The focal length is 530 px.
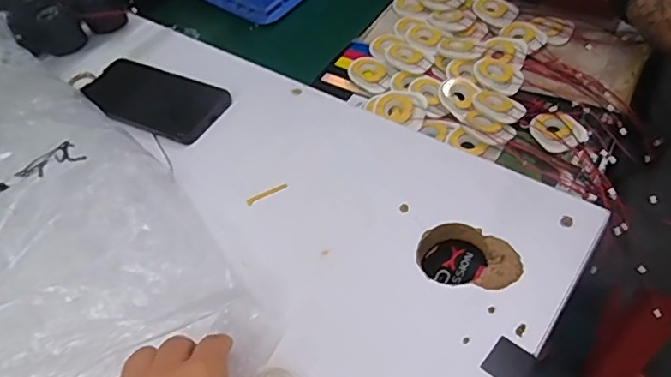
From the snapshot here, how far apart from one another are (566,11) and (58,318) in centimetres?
63.6

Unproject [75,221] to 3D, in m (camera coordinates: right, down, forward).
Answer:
(-0.195, 0.027, 0.457)

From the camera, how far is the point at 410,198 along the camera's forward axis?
0.49m

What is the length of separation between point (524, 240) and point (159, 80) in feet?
1.47

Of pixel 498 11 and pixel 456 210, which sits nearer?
pixel 456 210

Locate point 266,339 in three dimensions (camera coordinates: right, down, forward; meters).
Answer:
(-0.049, 0.117, 0.423)

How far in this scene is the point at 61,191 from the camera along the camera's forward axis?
1.529 feet

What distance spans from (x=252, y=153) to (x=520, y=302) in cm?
30.6

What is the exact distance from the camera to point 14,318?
389 mm

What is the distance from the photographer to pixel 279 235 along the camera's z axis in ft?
1.61

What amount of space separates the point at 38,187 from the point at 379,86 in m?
0.35

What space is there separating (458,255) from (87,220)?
0.30 metres

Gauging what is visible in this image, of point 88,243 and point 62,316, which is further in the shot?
point 88,243

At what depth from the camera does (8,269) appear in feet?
1.35

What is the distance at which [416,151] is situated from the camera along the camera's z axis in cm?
52.5

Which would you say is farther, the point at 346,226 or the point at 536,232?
the point at 346,226

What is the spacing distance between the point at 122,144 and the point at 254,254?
0.536ft

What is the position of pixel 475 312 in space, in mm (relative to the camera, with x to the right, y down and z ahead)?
(111, 98, 405)

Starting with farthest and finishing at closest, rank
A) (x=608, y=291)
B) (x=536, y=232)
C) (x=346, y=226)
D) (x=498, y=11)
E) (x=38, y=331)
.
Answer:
(x=608, y=291) > (x=498, y=11) > (x=346, y=226) > (x=536, y=232) > (x=38, y=331)

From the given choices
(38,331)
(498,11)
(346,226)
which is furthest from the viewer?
(498,11)

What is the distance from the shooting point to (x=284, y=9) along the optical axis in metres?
0.79

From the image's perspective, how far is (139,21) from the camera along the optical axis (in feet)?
2.51

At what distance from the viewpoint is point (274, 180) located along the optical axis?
0.54 m
